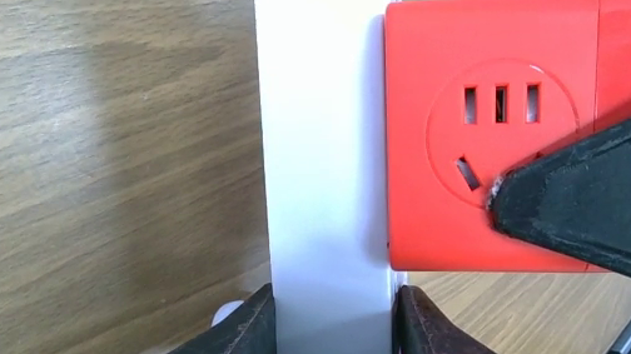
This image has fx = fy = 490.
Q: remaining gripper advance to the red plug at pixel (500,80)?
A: 0.007 m
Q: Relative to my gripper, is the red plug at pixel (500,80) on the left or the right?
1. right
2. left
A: 1
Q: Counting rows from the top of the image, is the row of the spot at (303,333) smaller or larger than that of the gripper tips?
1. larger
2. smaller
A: 1
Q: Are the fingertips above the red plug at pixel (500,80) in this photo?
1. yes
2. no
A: 2
